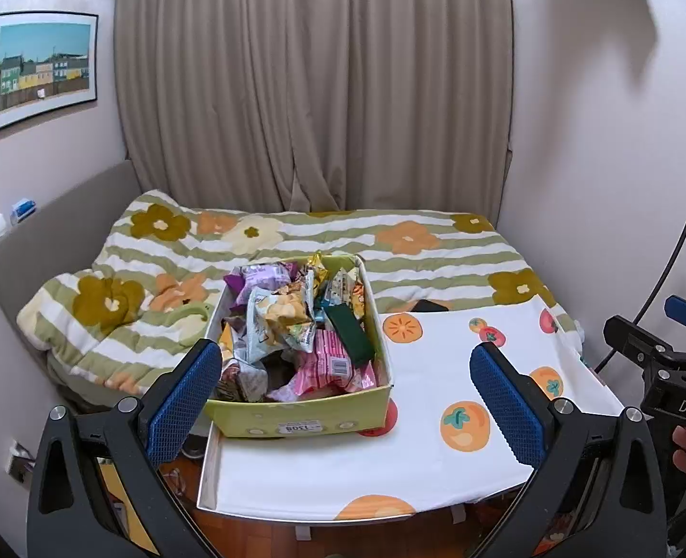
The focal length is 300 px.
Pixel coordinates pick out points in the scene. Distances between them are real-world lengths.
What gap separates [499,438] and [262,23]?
1.729 meters

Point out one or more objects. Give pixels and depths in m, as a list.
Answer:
- dark green bar (350, 337): 0.397 m
- yellow-green box (300, 424): 0.349 m
- pink packet (331, 366): 0.372 m
- table (424, 464): 0.344 m

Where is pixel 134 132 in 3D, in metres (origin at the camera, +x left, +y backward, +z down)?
(1.239, -1.257, -0.836)

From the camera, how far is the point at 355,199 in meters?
1.662

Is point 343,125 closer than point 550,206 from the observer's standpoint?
No

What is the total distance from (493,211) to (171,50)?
6.952 ft

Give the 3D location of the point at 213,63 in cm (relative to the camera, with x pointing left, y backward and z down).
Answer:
(69.3, -113.1, -111.9)

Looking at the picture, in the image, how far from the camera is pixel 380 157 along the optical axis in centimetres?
148.6

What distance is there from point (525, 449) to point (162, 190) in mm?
1938

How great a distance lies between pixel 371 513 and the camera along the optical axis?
11.27 inches

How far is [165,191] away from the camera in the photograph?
1.513 metres

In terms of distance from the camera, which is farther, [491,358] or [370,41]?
[370,41]

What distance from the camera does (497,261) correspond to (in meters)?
1.139

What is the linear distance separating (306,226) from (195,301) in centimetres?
65.8

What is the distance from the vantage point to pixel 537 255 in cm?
126.9

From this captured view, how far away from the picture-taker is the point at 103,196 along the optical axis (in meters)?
1.089

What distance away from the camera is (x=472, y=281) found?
1.046m

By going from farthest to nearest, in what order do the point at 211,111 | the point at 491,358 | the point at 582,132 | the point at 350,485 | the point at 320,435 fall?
the point at 211,111 → the point at 582,132 → the point at 320,435 → the point at 350,485 → the point at 491,358
